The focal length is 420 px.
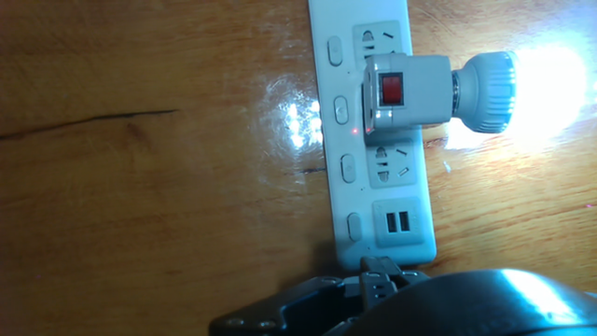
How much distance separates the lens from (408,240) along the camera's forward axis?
299 mm

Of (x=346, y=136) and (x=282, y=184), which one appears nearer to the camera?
(x=346, y=136)

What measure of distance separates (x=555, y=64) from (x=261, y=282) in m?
0.28

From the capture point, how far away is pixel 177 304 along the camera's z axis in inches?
13.14

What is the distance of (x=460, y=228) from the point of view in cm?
32.8

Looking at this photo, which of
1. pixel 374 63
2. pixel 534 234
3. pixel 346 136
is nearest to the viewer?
pixel 374 63

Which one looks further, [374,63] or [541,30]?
[541,30]

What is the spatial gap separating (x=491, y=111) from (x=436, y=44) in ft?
0.36

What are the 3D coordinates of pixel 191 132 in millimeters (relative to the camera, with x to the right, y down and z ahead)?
(-90, -30, 336)

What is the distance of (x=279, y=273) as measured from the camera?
0.33 m

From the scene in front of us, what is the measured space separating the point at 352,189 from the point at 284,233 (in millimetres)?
69

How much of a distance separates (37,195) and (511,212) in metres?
0.37

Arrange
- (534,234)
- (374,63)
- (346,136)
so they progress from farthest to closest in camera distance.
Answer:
(534,234), (346,136), (374,63)

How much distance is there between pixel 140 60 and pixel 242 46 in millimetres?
82

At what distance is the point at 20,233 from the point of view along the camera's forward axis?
339 mm

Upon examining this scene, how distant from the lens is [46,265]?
0.34 metres

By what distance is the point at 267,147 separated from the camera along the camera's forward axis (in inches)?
13.16

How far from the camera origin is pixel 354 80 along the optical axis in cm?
30.3

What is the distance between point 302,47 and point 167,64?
10.9 centimetres

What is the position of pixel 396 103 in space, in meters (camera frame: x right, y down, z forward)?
(0.052, -0.038, 0.239)

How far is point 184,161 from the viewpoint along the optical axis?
33.6cm

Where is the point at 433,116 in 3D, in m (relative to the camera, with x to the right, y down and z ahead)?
(0.073, -0.031, 0.241)
